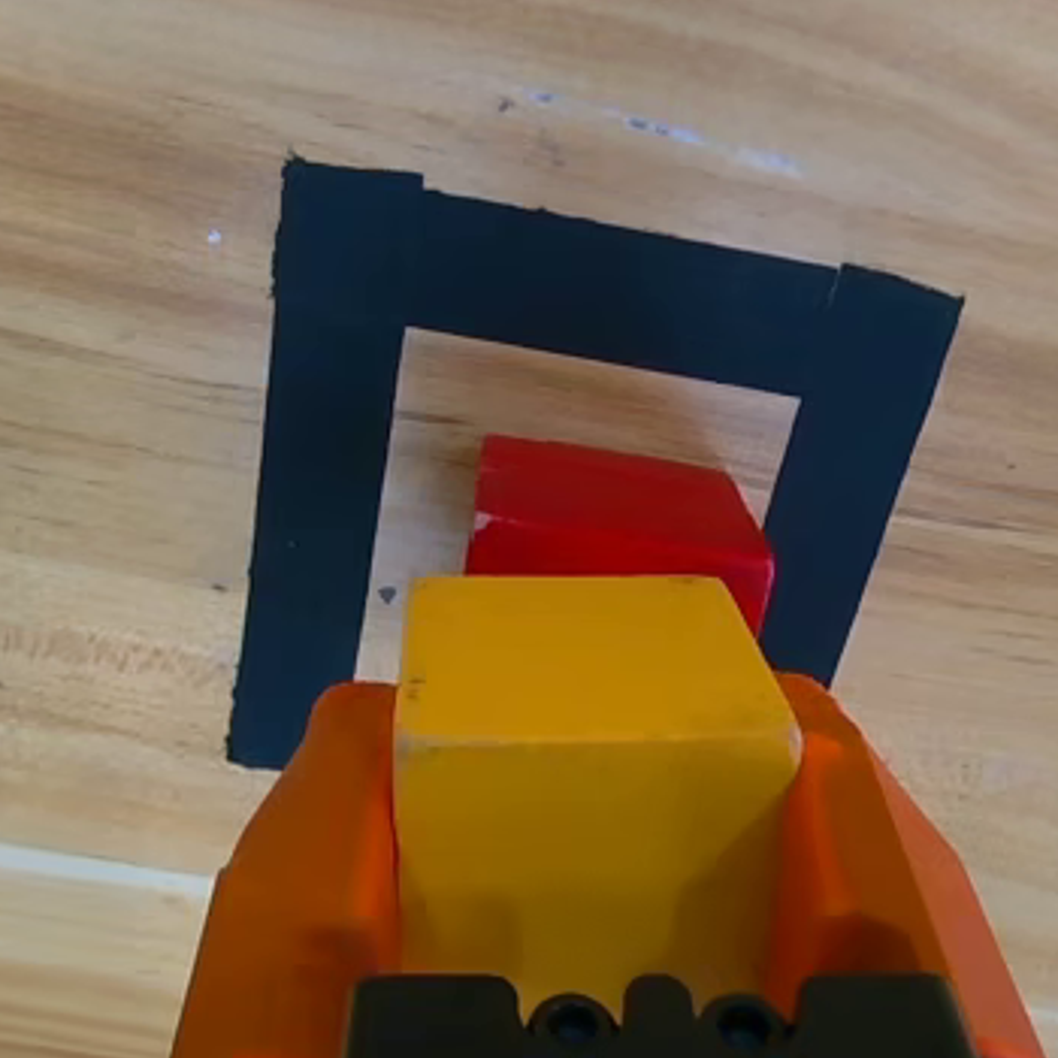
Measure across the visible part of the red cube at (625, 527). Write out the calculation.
Real size ≈ 4.0 cm
Edge pixels: (476, 496), (775, 559)
Size in pixels = sqrt((775 - 476)^2 + (559 - 496)^2) = 306 px
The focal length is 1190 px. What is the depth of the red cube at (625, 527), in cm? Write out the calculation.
Distance = focal length * real size / size in pixels = 1190 * 4.0 / 306 = 15.6 cm
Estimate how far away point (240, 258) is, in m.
0.18
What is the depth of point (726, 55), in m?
0.16
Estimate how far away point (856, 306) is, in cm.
17.9
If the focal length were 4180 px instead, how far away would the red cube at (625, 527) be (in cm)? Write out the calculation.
Distance = focal length * real size / size in pixels = 4180 * 4.0 / 306 = 54.6 cm
